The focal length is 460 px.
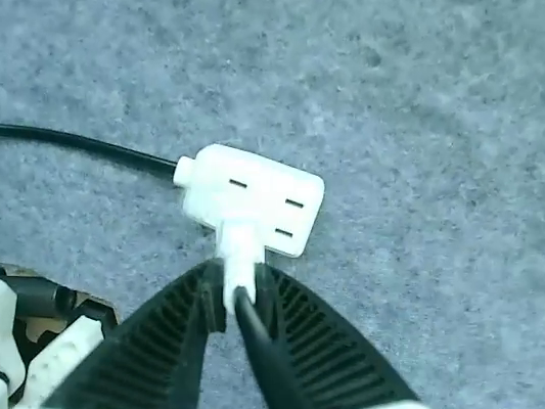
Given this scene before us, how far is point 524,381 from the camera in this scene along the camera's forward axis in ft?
0.63

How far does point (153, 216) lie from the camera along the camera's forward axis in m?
0.19

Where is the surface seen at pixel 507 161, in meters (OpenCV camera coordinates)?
(0.086, -0.016, 0.169)

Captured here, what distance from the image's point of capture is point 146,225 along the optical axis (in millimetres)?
193

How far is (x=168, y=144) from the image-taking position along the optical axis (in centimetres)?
18.4

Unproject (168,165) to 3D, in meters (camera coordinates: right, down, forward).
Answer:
(-0.042, -0.016, 0.184)

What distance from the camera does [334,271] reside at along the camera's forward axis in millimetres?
189

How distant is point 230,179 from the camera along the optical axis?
168mm

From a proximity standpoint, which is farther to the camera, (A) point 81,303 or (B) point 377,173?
(A) point 81,303

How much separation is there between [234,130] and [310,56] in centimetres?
4.0

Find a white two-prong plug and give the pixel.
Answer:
[237, 247]

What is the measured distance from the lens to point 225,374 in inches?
8.24

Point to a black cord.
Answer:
(56, 137)

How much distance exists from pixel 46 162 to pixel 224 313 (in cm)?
12.1

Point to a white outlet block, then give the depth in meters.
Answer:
(258, 197), 0.167 meters

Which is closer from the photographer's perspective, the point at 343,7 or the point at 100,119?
the point at 343,7

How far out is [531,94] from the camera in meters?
0.16

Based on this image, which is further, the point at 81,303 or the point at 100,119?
the point at 81,303

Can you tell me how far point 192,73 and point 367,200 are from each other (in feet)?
0.27

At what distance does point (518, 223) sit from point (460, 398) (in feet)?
0.26
